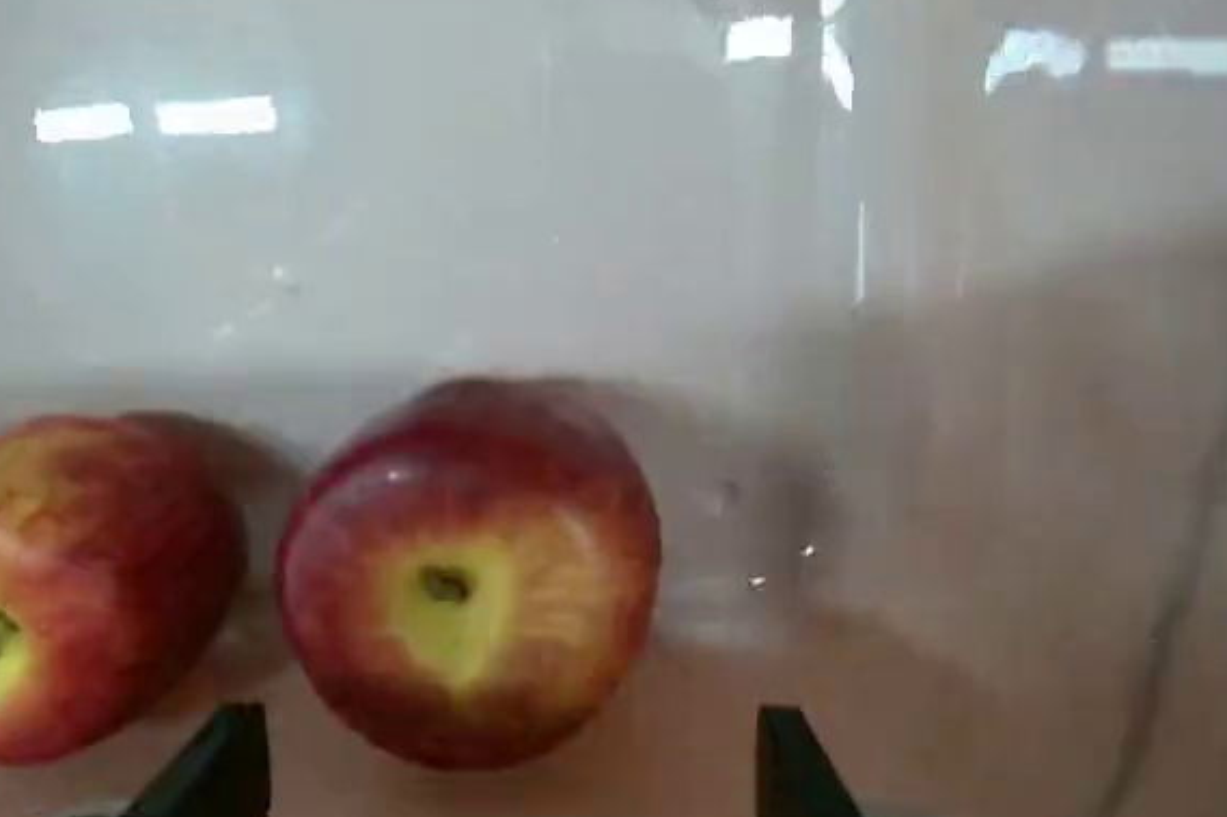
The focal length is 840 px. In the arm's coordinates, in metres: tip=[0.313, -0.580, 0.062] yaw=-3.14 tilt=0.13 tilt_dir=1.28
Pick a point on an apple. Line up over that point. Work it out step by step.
Apple: pixel (469, 555)
Going straight down, the gripper lands at: (517, 718)
Offset right in the image ≈ -0.006 m
Offset up in the image ≈ 0.036 m
Image right, in the arm's axes = (cos(yaw), sin(yaw)) = (cos(-3.14), sin(-3.14)) = (-1.000, -0.002)
Image up, in the arm's axes = (-sin(yaw), cos(yaw)) = (0.002, -1.000)
Move = offset right · image right + offset up · image up = -0.006 · (-1.000, -0.002) + 0.036 · (0.002, -1.000) = (0.006, -0.036) m
Target = tip + move = (0.313, -0.580) + (0.006, -0.036) = (0.319, -0.616) m
Distance to move = √(0.006² + (-0.036)²) = 0.036 m
Lined up before the move (within 0.02 m)? 0.036 ≥ 0.02, so no
